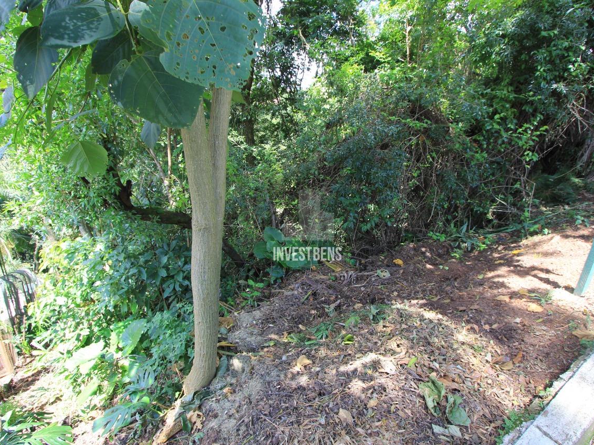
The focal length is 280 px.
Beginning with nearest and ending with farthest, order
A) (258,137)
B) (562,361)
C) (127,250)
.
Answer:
(562,361) → (127,250) → (258,137)

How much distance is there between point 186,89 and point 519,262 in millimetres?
3831

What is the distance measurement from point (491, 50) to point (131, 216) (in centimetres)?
548

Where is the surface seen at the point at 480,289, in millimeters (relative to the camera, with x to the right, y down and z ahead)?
(1837, 672, 2814)

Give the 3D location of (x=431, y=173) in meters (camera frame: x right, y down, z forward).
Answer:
(1.95, -0.71, 4.09)

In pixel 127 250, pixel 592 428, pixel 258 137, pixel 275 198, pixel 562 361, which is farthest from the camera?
pixel 258 137

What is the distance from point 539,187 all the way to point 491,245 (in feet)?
6.14

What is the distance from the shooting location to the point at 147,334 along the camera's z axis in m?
2.82

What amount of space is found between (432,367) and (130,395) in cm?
231

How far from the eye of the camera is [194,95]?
83cm

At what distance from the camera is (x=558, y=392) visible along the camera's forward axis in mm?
1653

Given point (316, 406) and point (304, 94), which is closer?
point (316, 406)

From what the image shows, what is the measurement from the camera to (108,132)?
281cm

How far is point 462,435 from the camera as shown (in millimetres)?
1558

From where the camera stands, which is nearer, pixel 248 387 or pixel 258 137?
pixel 248 387

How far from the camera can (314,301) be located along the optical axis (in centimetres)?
304

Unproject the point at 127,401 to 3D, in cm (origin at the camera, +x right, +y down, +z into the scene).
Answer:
(-132, 140, 221)

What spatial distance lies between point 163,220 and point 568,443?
3.71 m

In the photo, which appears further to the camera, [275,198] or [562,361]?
[275,198]

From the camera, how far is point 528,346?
79.8 inches

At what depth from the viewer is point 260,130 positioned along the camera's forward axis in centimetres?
628

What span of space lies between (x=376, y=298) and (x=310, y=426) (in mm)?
1486

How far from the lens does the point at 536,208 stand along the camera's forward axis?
14.5 feet
